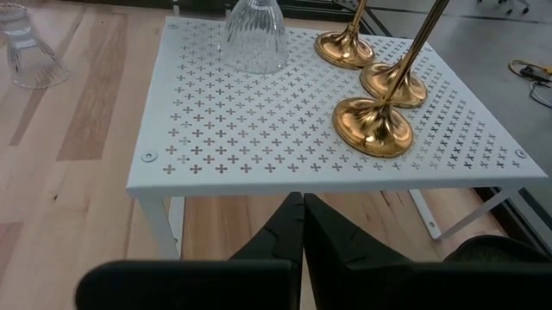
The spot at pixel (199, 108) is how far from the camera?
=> approximately 8.4 in
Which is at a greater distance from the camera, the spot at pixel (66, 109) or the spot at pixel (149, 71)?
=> the spot at pixel (149, 71)
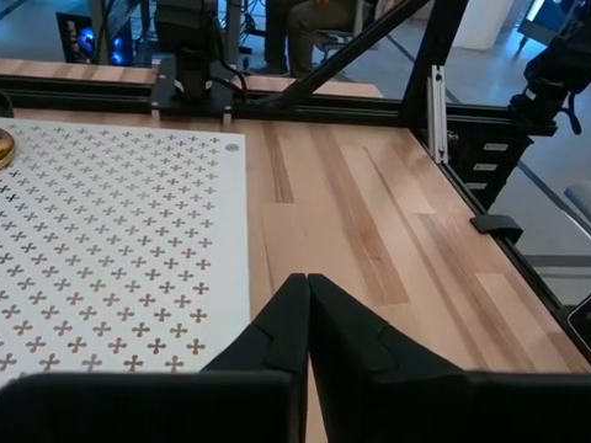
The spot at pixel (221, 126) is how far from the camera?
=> approximately 25.3 in
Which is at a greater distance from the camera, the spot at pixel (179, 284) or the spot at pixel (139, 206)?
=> the spot at pixel (139, 206)
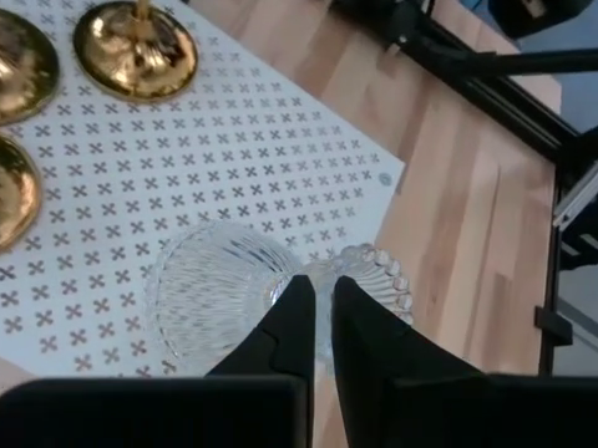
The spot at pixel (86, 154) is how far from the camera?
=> approximately 8.3 in
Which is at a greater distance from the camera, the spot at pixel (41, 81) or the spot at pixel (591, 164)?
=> the spot at pixel (591, 164)
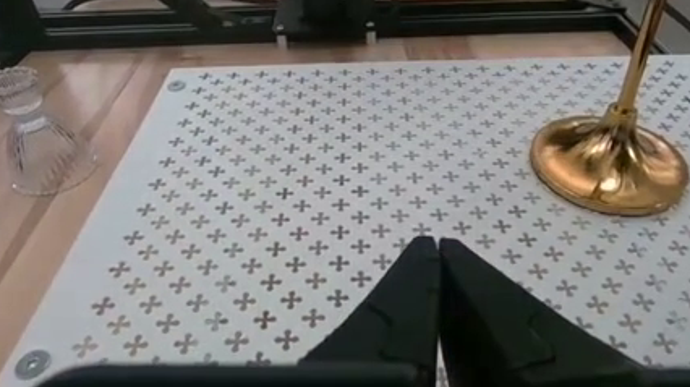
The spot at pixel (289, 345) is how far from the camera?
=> approximately 6.7 in
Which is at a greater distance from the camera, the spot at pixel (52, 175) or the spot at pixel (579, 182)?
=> the spot at pixel (52, 175)
